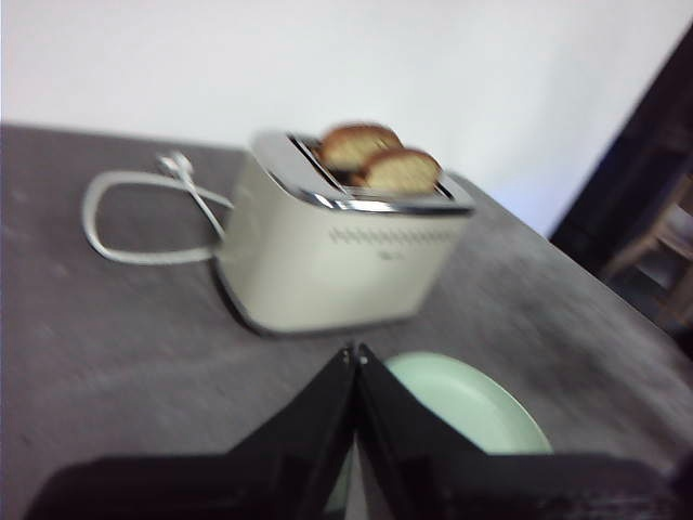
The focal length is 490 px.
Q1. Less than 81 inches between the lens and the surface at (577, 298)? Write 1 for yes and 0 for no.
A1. 1

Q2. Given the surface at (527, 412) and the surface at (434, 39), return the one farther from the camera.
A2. surface at (434, 39)

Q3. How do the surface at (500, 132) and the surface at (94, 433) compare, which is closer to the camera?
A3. surface at (94, 433)

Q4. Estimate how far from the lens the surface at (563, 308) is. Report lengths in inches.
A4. 33

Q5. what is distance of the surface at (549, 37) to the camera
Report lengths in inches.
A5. 45

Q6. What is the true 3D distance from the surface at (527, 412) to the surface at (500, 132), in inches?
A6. 36

